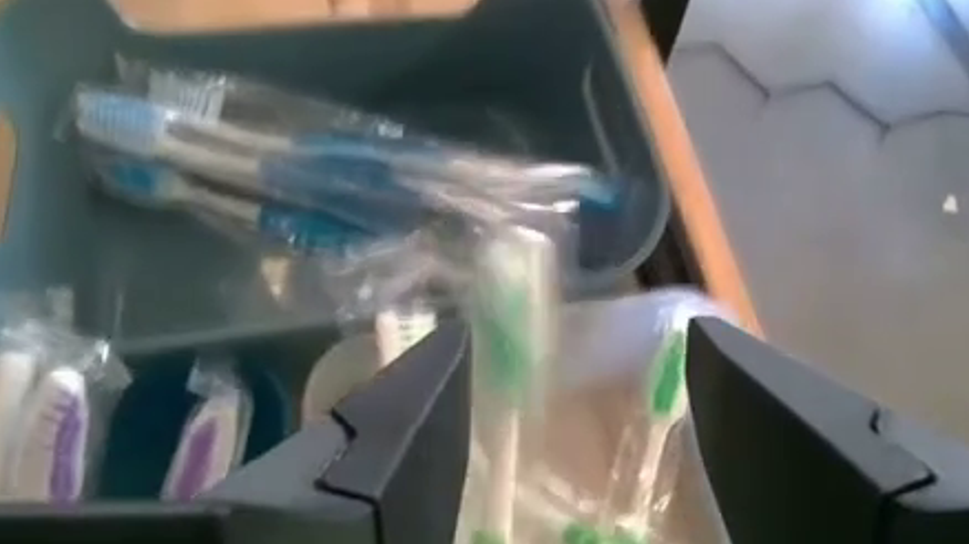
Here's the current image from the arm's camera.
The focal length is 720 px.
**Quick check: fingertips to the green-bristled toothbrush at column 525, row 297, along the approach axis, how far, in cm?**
Close to 8 cm.

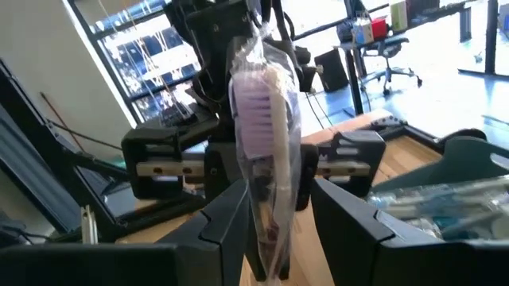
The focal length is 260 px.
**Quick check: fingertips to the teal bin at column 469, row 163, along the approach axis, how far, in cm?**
Close to 25 cm.

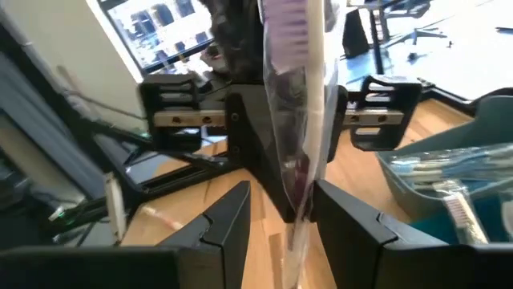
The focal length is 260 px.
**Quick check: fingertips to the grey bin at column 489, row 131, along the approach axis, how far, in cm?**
Close to 26 cm.

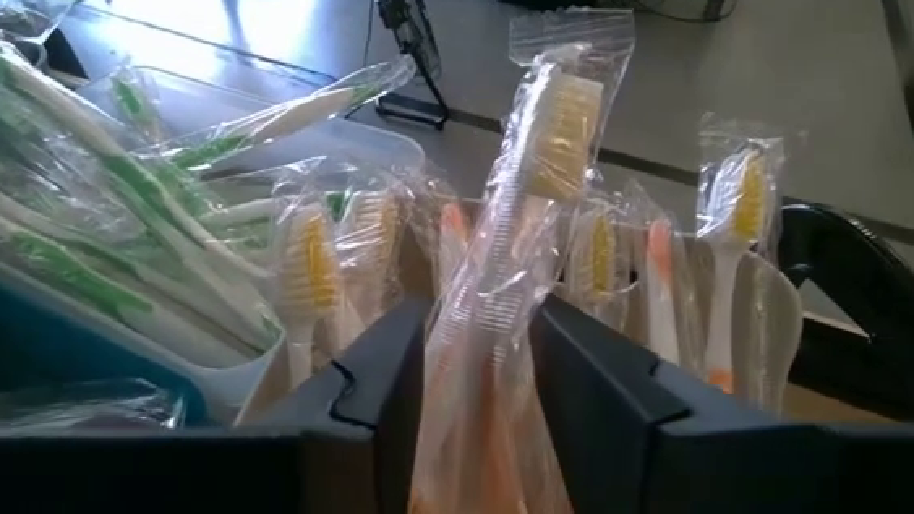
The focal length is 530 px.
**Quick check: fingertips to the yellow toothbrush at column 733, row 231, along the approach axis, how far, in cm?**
Close to 4 cm.

